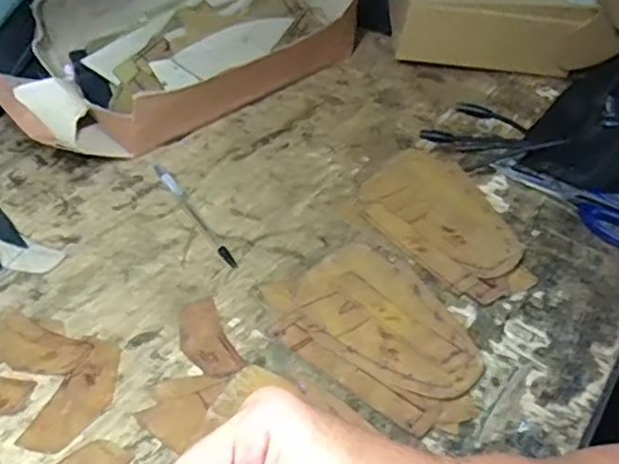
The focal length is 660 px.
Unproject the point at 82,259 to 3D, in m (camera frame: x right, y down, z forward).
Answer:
(-0.186, 0.023, 0.562)

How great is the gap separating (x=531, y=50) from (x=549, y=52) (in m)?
0.020

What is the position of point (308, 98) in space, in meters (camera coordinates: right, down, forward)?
(-0.001, -0.140, 0.706)

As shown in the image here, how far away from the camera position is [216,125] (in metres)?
0.670

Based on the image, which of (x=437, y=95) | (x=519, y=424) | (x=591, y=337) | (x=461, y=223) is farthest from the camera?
(x=437, y=95)

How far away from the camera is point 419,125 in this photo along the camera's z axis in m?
0.678

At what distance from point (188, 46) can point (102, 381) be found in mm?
348

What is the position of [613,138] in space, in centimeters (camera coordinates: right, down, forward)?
(27.3, -8.4, 57.8)

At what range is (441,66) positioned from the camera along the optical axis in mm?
730

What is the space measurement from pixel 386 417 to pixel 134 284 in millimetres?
228

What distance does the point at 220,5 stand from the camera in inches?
29.08

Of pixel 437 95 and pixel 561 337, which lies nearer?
pixel 561 337

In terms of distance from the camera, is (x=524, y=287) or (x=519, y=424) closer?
(x=519, y=424)

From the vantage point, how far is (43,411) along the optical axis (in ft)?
1.536

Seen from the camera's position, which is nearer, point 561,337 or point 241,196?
point 561,337

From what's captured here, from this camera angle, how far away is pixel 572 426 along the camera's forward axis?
467mm

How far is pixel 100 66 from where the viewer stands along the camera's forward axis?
26.74 inches

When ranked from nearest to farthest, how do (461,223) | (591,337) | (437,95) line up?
(591,337), (461,223), (437,95)

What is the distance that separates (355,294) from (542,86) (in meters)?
0.378

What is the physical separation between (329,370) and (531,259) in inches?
8.25

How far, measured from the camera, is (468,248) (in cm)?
56.2

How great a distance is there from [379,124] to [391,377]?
11.62 inches

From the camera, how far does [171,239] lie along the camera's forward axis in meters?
0.576
